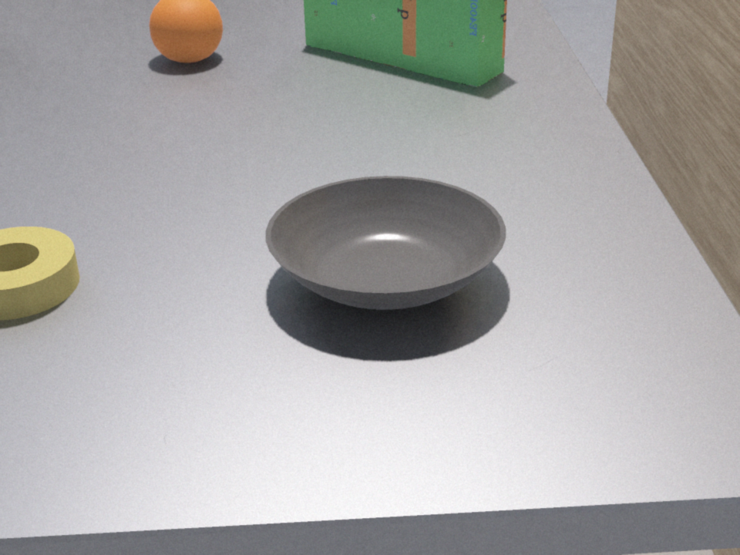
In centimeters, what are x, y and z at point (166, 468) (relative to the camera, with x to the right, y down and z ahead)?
(-9.0, 8.4, 48.0)

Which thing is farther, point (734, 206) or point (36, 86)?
point (734, 206)

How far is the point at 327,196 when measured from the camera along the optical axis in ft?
2.112

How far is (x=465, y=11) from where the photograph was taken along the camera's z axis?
830 mm

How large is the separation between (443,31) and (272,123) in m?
0.159

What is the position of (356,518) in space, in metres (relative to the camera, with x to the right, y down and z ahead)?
(-0.006, 0.100, 0.451)

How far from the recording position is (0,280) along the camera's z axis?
1.914 ft

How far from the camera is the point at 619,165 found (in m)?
0.731

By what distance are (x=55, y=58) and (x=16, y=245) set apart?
363 mm

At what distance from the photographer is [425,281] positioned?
1.973 feet

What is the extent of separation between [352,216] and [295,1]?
0.473 metres

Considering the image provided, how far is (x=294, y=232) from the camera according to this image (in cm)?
62.1

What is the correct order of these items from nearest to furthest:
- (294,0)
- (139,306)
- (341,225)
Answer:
(139,306)
(341,225)
(294,0)

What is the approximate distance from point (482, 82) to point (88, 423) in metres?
0.470

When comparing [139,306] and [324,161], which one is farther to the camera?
[324,161]

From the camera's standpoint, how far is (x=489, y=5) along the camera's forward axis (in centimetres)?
83.0

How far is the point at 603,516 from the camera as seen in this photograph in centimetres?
45.6
